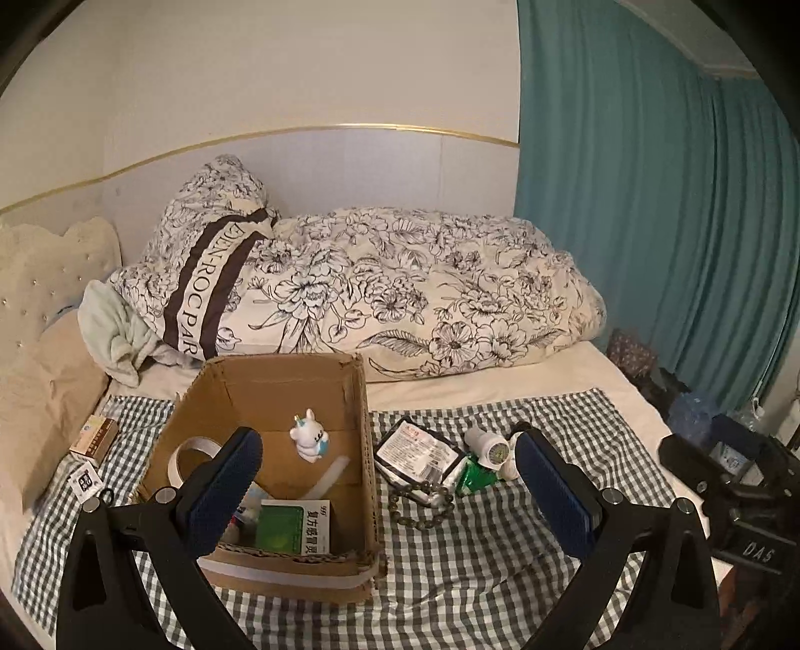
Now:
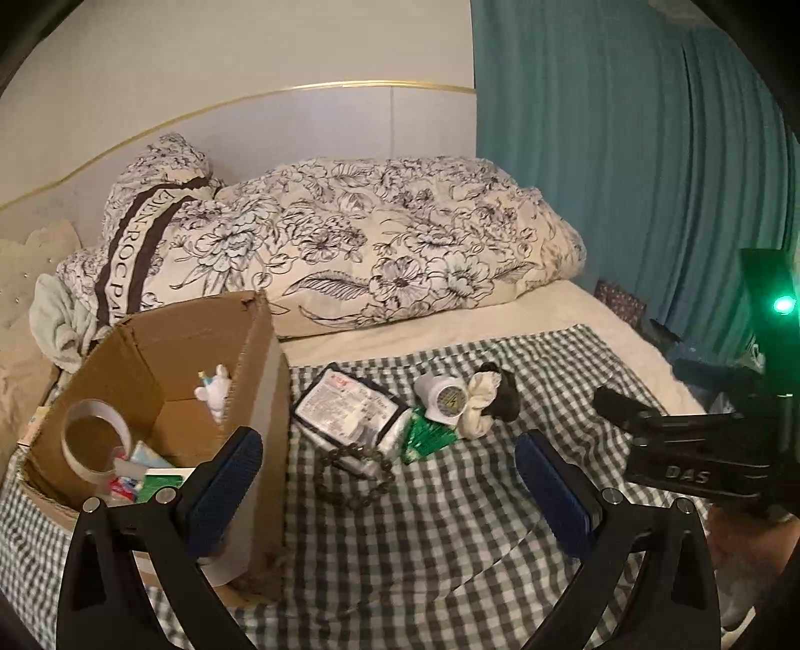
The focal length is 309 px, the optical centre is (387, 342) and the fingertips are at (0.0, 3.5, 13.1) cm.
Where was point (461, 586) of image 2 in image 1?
[498, 585]
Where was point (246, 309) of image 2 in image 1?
[341, 368]
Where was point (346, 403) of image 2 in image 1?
[417, 449]
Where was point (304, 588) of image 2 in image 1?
[387, 588]
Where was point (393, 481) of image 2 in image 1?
[452, 509]
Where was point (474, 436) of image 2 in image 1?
[510, 478]
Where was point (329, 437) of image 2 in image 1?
[403, 475]
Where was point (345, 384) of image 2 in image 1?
[417, 434]
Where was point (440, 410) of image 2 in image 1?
[490, 460]
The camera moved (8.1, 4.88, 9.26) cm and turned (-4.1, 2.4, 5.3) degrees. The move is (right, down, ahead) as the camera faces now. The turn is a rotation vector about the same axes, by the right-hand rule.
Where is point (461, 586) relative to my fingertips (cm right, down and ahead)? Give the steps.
In image 1: (498, 585)
Lens distortion: too large to triangulate
Depth by eye ≈ 19.1 cm
Right of the camera ≈ 6.1 cm
Down from the camera ≈ 20.2 cm
Offset = (right, down, depth) - fingertips = (6.1, 20.2, 19.1) - (0.0, 3.5, 13.1) = (6.1, 16.7, 6.0) cm
If I closed now, would that point be between the fingertips? no
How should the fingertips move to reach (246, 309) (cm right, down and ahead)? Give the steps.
In image 1: (341, 368)
Lens distortion: too large to triangulate
Depth by eye ≈ 31.9 cm
Right of the camera ≈ -15.9 cm
Down from the camera ≈ -3.8 cm
Offset = (right, down, depth) - fingertips = (-15.9, -3.8, 31.9) - (0.0, 3.5, 13.1) = (-15.9, -7.3, 18.8) cm
If I closed now, would that point be between the fingertips? no
